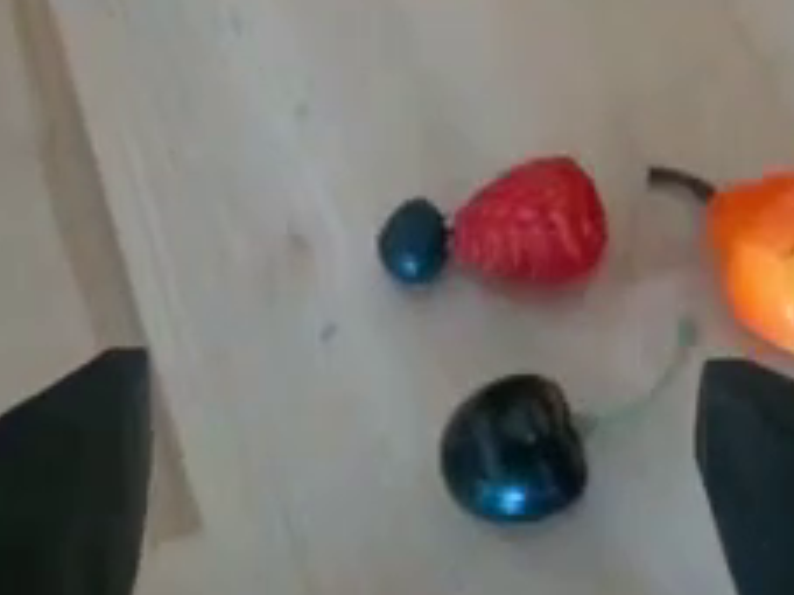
Looking through the camera, the dark cherry @ (515, 449) is about 19 centimeters away.
